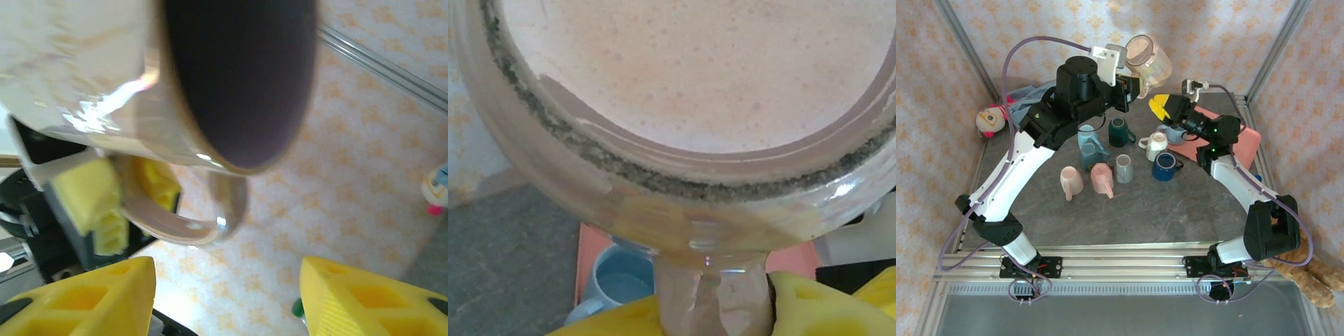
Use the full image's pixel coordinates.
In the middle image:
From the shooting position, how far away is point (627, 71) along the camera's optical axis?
5.9 cm

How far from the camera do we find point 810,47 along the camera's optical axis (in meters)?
0.060

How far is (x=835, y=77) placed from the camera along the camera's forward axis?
5.9 centimetres

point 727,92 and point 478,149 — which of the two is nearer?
point 727,92

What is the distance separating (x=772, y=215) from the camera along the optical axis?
5.5 cm

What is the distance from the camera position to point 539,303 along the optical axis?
23.87 inches

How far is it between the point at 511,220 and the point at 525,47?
0.665 m

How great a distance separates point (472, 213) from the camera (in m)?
0.675

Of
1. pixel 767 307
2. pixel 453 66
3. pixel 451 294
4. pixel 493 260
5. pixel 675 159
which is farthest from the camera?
pixel 493 260

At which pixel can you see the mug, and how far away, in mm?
[718,27], 60 mm

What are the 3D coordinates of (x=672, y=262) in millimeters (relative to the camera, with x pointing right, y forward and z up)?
(0, 63, -13)

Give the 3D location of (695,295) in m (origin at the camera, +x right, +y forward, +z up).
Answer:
(0.003, 0.066, -0.018)

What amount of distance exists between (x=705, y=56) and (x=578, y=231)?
657 millimetres

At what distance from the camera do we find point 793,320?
74mm

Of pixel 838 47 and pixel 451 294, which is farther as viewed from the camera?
pixel 451 294

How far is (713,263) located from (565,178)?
0.023m

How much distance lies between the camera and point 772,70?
0.194ft
